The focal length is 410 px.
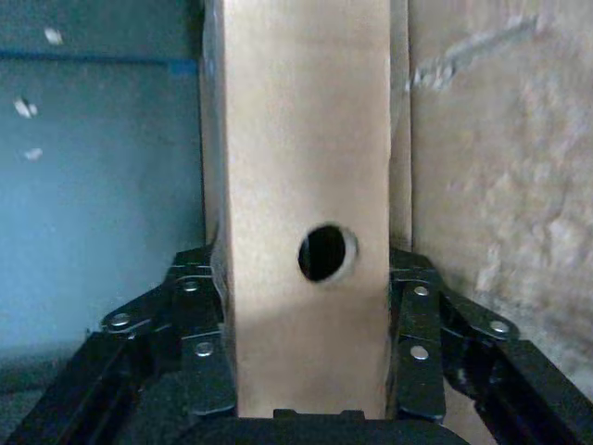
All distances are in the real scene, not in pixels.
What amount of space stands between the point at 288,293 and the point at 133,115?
15.9 centimetres

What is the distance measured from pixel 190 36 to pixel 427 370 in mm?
212

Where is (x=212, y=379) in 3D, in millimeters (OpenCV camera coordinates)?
(-18, 33, 83)

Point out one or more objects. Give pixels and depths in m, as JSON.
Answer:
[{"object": "box", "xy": [305, 184], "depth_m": 0.115}]

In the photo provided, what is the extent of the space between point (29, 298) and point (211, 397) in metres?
0.186

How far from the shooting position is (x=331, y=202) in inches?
4.62

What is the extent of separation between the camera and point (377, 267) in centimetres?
12.2

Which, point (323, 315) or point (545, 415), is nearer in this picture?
point (545, 415)

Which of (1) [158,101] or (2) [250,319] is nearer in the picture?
(2) [250,319]

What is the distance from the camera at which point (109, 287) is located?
0.226 m

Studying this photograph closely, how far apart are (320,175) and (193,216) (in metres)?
0.140

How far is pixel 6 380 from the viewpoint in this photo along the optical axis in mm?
213

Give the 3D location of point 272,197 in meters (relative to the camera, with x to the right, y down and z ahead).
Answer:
(-0.007, -0.007, 0.112)

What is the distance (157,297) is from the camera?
0.114 metres

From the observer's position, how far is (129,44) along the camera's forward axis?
21.3cm

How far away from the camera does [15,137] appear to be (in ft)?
0.661

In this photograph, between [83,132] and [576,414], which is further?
[83,132]

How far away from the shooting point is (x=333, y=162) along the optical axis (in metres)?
0.117
